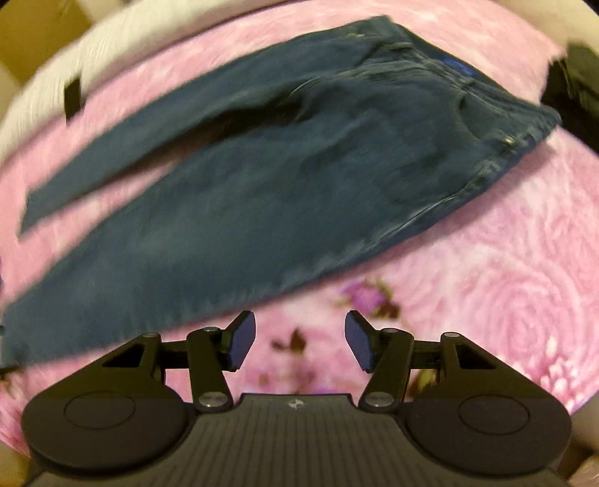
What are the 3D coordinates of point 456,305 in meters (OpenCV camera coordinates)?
(0.137, 0.038, 0.205)

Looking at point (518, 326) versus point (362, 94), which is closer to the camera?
point (518, 326)

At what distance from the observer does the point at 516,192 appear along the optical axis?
224 mm

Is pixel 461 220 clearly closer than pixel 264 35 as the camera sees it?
Yes

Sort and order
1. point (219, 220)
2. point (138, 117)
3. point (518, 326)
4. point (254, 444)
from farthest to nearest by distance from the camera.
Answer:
point (138, 117) → point (219, 220) → point (518, 326) → point (254, 444)

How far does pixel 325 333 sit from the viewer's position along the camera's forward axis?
0.219m

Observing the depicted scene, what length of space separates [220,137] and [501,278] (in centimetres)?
35.3

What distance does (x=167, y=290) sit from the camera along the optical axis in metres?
0.253

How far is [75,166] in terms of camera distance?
0.428 meters

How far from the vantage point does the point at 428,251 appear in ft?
0.739

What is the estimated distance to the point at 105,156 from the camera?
39.5cm

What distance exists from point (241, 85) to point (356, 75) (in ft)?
0.574

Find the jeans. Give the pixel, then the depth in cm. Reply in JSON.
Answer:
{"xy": [299, 180], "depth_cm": 27.1}

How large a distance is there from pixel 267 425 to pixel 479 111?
39.5cm

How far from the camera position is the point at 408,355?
0.075 m

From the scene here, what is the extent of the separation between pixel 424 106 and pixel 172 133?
34.6cm

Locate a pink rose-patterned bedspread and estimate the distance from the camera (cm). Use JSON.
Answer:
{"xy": [505, 281], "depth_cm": 20.0}

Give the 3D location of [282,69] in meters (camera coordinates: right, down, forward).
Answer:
(-0.020, -0.298, 0.360)

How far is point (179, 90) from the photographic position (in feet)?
1.342
